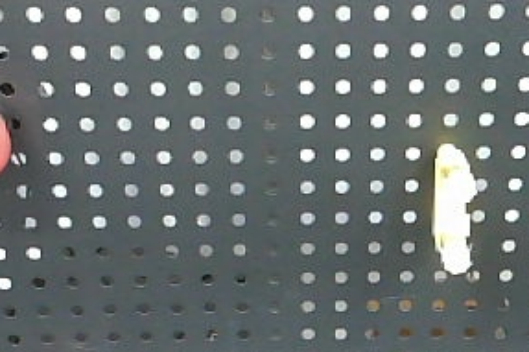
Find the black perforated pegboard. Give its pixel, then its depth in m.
(153, 225), 0.416 m
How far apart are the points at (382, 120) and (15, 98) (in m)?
0.158
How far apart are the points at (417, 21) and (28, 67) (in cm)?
16.5
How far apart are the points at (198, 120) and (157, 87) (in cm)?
2.2
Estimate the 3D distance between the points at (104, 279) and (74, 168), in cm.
5.7
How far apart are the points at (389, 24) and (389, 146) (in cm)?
5.4
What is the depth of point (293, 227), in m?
0.420
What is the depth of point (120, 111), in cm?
39.0
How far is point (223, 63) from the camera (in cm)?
38.4
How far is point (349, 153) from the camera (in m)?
0.405
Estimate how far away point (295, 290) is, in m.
0.436
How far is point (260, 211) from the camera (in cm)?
41.6
